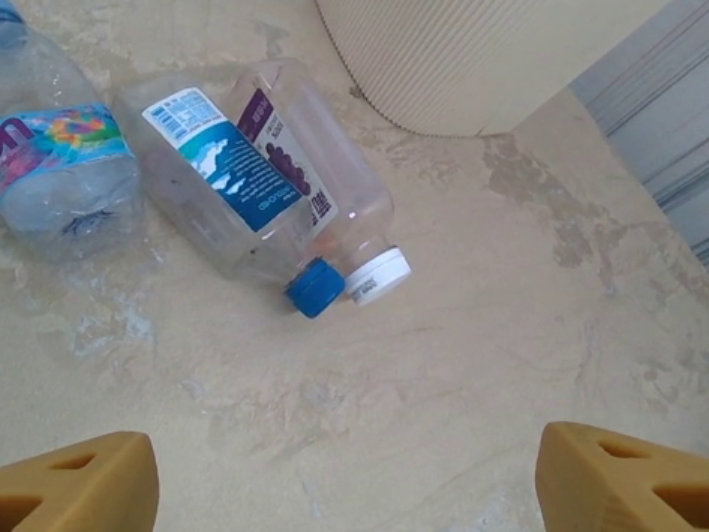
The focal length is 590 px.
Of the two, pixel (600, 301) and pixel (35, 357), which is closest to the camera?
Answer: Pixel (35, 357)
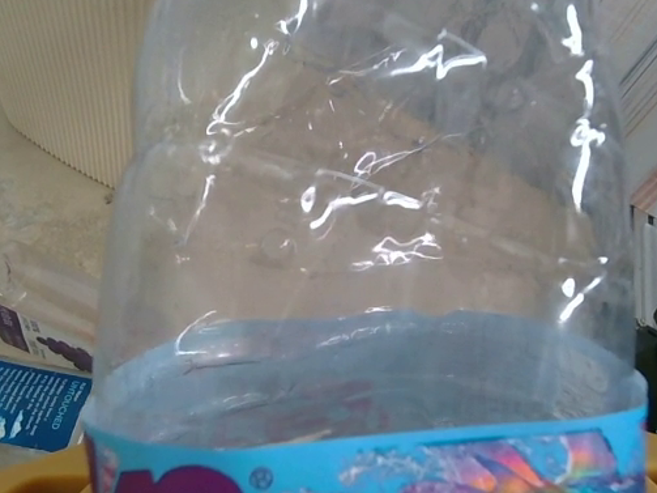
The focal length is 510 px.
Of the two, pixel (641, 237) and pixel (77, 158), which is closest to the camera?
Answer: Pixel (77, 158)
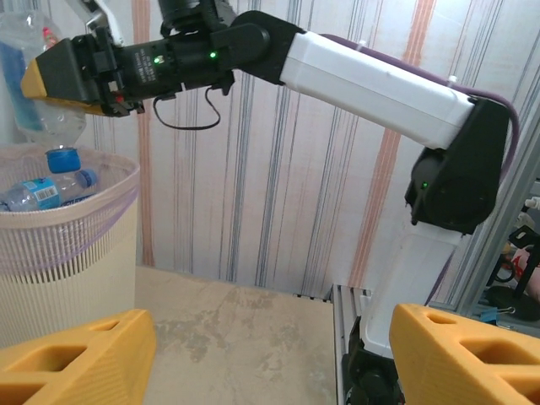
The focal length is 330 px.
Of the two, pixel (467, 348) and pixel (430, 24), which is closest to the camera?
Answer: Pixel (467, 348)
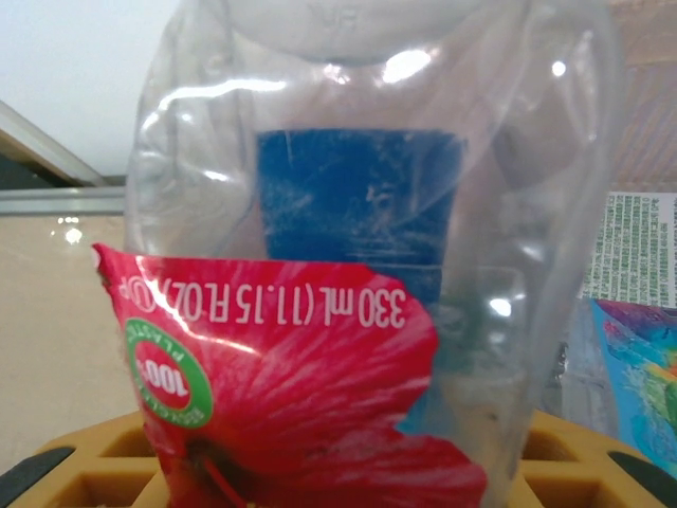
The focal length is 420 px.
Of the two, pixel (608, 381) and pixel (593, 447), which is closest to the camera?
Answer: Pixel (593, 447)
